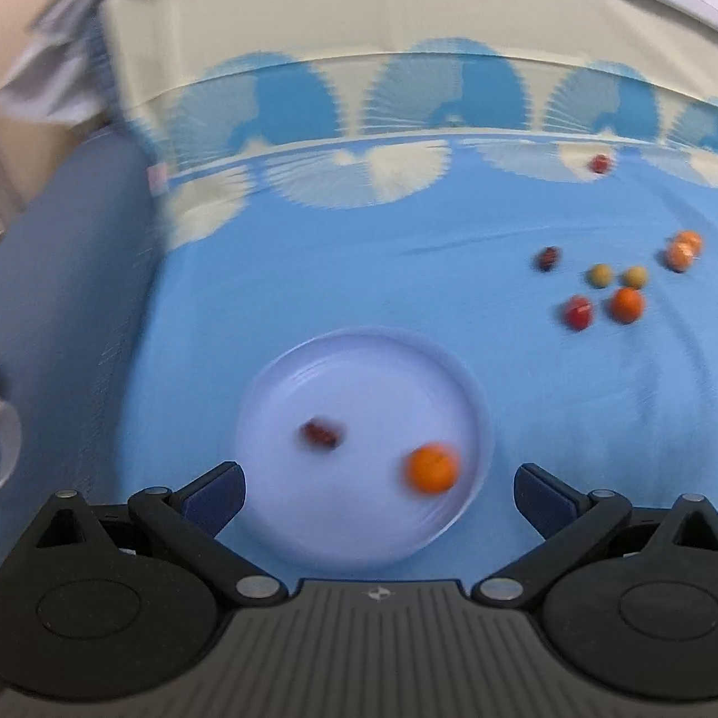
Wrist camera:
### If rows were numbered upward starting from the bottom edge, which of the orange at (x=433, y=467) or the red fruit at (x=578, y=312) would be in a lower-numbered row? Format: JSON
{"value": "the orange"}

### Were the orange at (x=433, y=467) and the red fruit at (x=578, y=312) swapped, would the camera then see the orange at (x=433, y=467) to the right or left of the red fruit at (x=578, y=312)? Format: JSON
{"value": "right"}

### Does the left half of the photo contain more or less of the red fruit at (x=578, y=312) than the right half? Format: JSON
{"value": "less"}

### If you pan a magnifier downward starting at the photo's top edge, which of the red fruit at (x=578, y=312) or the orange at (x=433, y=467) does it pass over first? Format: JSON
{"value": "the red fruit"}

